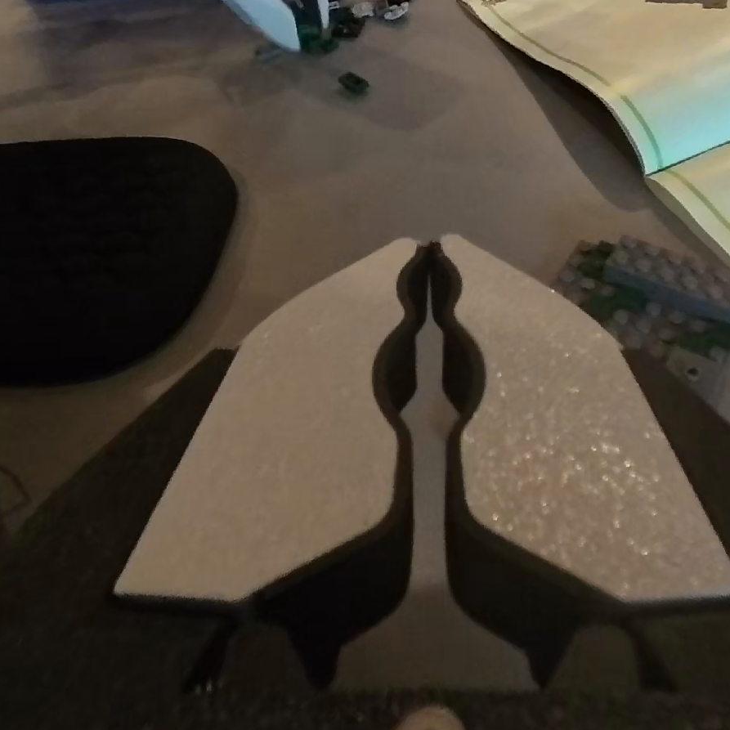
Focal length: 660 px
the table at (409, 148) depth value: 29.4 cm.
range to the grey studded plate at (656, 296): 21.5 cm.
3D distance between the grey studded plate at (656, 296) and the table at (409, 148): 13.6 cm.
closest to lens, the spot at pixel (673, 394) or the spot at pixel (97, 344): The spot at pixel (673, 394).
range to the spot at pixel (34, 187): 30.8 cm.
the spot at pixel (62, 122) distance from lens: 36.7 cm.
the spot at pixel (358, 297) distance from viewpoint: 10.7 cm.
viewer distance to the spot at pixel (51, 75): 40.0 cm.
